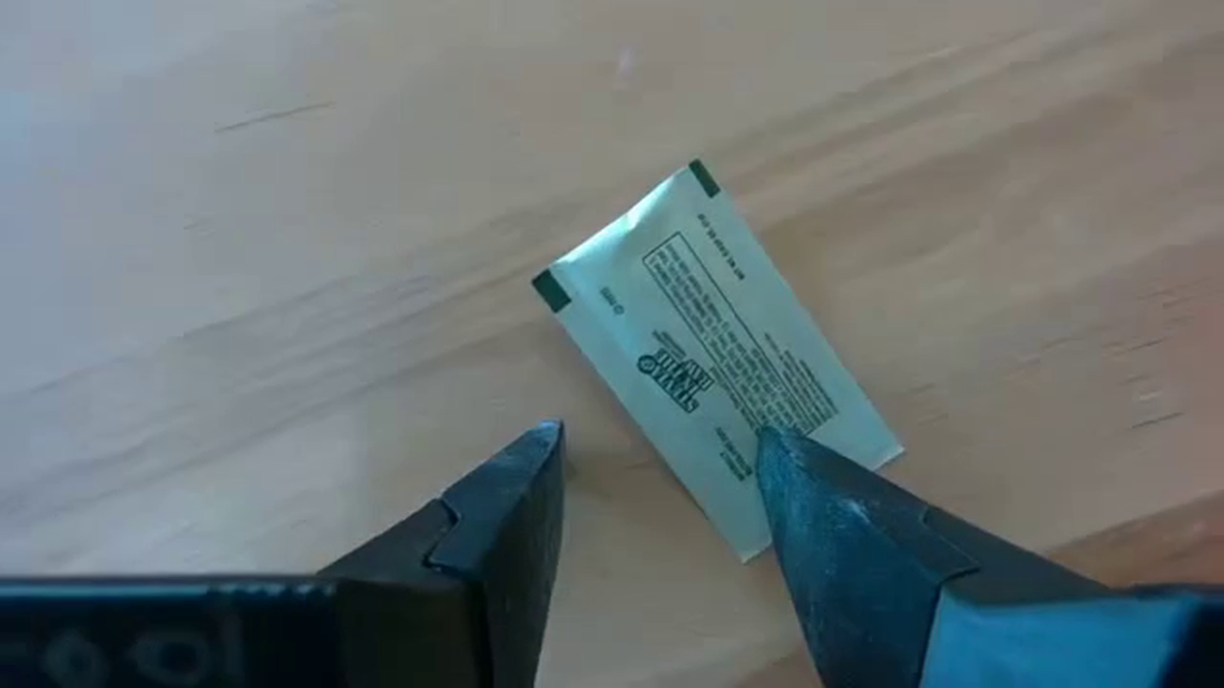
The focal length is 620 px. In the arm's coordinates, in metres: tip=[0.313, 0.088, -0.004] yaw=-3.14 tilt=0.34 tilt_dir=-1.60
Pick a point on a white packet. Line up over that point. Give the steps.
White packet: pixel (670, 297)
Where the gripper would land: (673, 459)
Offset right in the image ≈ -0.001 m
Offset up in the image ≈ 0.029 m
Image right, in the arm's axes = (cos(yaw), sin(yaw)) = (cos(-3.14), sin(-3.14)) = (-1.000, -0.002)
Image up, in the arm's axes = (-sin(yaw), cos(yaw)) = (0.002, -1.000)
Move = offset right · image right + offset up · image up = -0.001 · (-1.000, -0.002) + 0.029 · (0.002, -1.000) = (0.001, -0.029) m
Goal = tip + move = (0.313, 0.088) + (0.001, -0.029) = (0.314, 0.059) m
Length of the move = √(0.001² + (-0.029)²) = 0.029 m
Lined up to begin with (within 0.02 m)? 0.029 ≥ 0.02, so no
